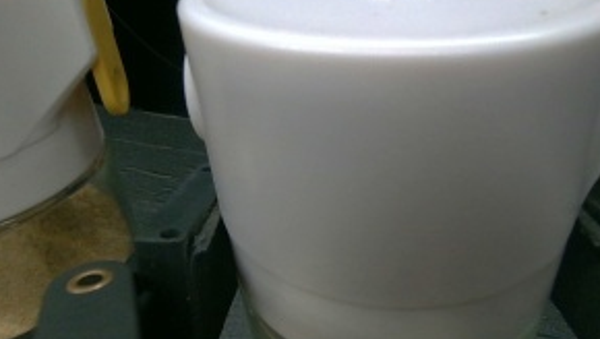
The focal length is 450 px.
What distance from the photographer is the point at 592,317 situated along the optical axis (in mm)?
71

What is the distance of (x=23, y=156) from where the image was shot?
11.2cm

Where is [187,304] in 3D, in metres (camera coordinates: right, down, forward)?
(-0.017, 0.021, 0.072)

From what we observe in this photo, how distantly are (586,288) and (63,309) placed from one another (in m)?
0.079

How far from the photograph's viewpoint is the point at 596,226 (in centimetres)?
7.0

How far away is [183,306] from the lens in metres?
0.073

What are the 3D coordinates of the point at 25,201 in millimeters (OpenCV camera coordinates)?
(-67, 8, 117)

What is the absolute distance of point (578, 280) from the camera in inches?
2.88

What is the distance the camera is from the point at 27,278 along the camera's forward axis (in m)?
0.122

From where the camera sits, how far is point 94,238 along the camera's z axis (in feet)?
0.453

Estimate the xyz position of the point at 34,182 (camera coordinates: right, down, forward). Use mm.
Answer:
(-65, 3, 117)

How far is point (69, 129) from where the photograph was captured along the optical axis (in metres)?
0.119

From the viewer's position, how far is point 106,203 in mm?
141
